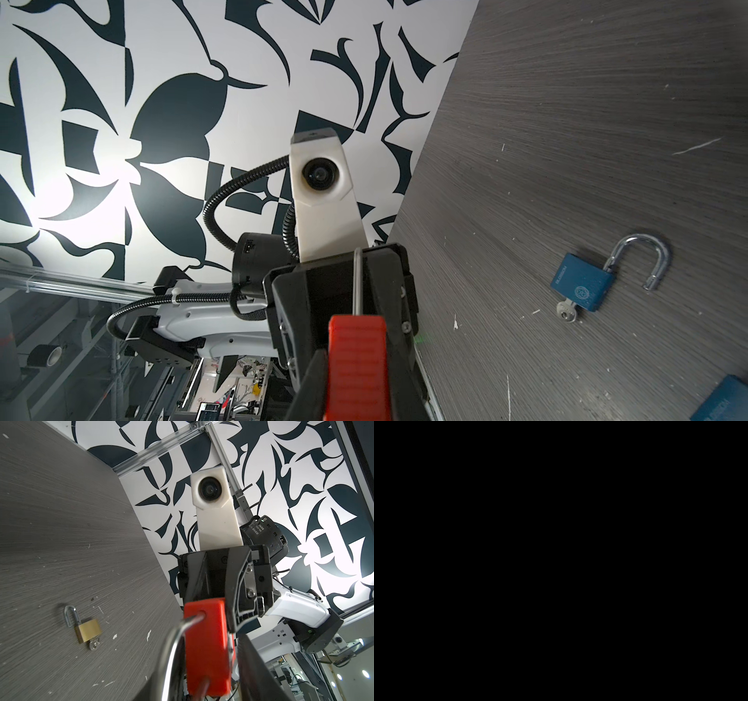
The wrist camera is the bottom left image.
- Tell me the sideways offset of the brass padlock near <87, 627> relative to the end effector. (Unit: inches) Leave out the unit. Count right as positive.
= -7.9
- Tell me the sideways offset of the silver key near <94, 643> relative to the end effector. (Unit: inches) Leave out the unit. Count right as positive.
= -7.6
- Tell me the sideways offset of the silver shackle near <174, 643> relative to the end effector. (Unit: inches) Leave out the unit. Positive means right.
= -0.6
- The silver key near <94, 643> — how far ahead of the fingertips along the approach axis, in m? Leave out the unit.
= 0.114
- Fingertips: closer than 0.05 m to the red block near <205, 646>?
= yes
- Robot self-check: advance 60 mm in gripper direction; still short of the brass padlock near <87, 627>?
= yes
